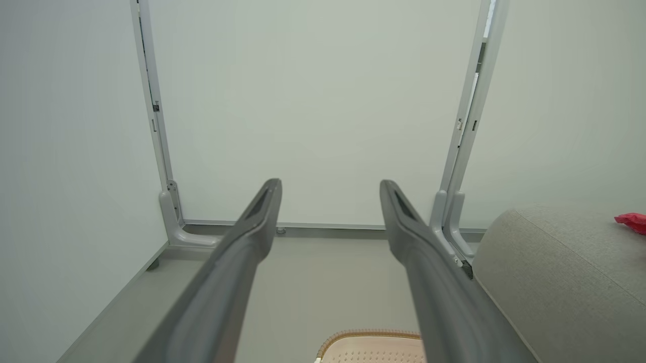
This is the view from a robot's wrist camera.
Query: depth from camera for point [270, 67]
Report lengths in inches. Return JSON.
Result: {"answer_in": 28.5}
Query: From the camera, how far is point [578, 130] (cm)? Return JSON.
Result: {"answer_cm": 81.7}
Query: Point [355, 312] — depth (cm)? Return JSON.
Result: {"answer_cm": 67.3}
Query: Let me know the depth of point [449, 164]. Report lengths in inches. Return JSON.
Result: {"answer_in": 33.7}
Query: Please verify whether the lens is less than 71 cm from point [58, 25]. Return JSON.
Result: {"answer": true}
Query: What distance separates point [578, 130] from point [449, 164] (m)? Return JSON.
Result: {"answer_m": 0.461}
